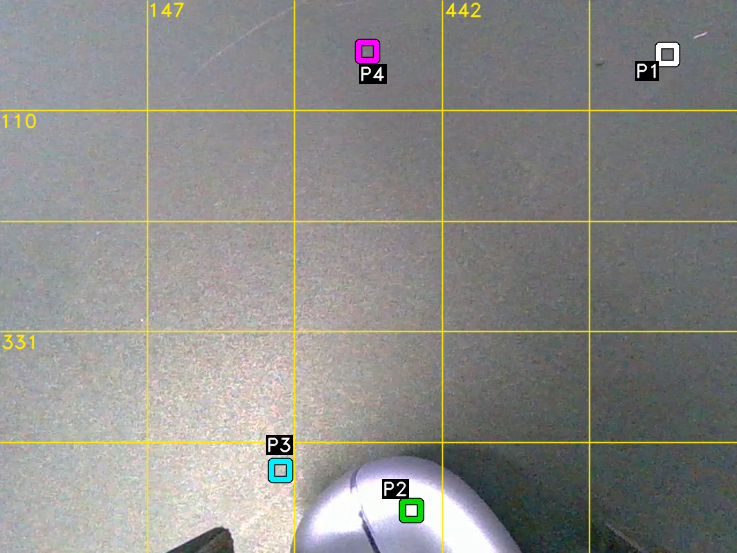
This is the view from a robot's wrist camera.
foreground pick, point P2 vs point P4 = point P2
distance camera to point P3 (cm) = 13.2
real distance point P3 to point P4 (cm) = 11.9
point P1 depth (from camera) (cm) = 11.9
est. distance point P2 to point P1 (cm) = 12.4
